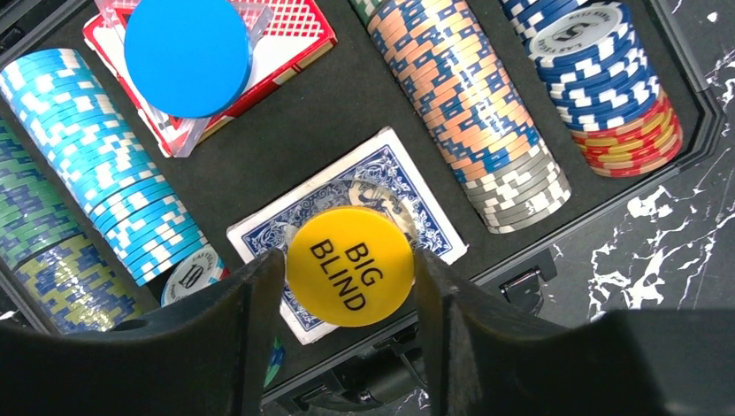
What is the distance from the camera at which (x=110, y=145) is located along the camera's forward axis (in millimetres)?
168

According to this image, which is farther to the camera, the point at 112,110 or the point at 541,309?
the point at 541,309

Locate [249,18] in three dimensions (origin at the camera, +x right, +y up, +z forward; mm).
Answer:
(-48, 77, 155)

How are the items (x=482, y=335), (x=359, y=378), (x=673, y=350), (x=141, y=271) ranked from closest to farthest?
(x=673, y=350) < (x=482, y=335) < (x=141, y=271) < (x=359, y=378)

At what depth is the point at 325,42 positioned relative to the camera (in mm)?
157

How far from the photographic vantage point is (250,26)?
0.154 meters

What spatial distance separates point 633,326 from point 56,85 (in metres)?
0.212

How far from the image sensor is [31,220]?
0.175m

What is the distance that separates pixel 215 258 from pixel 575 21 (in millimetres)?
185

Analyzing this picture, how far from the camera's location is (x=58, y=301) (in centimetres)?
17.7

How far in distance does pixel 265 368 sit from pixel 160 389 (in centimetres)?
7.0

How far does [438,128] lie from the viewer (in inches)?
6.25

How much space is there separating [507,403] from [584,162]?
0.138 metres

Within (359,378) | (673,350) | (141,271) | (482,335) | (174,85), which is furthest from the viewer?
(359,378)

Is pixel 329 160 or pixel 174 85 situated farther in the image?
pixel 329 160

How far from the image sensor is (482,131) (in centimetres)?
15.0

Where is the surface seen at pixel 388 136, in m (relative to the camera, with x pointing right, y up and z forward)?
(0.009, 0.030, 0.163)

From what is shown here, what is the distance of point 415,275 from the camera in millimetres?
150

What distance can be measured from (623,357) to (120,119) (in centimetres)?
20.4

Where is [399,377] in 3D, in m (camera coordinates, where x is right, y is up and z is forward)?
(0.018, -0.098, 0.220)

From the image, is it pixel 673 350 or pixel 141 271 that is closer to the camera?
pixel 673 350

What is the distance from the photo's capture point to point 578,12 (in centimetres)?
14.8

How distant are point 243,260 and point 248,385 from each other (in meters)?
0.076
